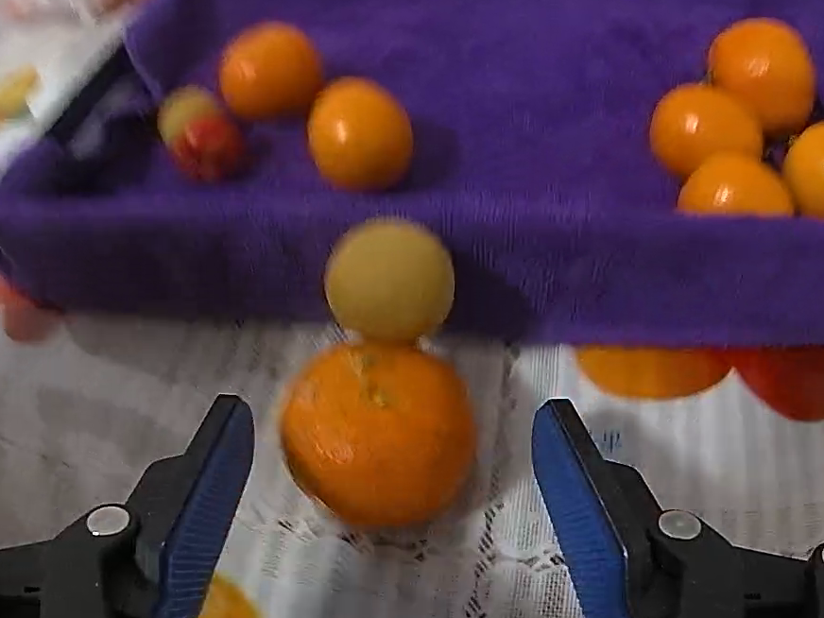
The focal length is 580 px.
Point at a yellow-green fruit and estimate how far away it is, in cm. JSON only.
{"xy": [390, 282], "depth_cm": 11.8}
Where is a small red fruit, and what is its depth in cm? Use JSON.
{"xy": [208, 147], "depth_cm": 19.1}
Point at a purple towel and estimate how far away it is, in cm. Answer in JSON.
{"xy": [570, 270], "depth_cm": 12.7}
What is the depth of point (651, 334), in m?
0.13
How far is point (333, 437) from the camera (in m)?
0.11
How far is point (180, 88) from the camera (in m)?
0.24
